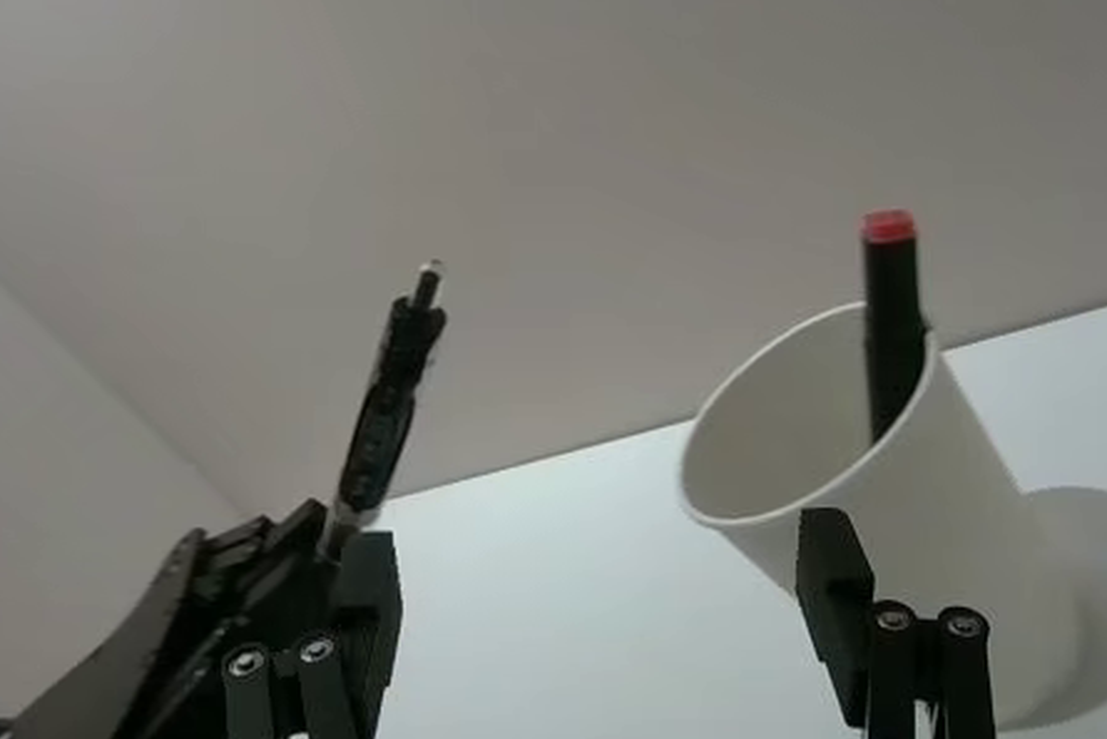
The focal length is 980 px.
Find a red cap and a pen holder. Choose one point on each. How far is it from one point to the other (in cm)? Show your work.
Red cap: at (881, 225), depth ≈ 25.5 cm
Pen holder: at (782, 444), depth ≈ 31.5 cm
Gap in the image plane ≈ 6.9 cm
Depth gap = 31.5 - 25.5 = 6.0 cm
Total distance = √(gap in the image plane² + depth gap²) = √(6.9² + 6.0²) = 9.1 cm
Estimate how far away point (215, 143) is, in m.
0.578
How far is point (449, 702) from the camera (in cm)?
49.6
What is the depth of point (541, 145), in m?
0.474
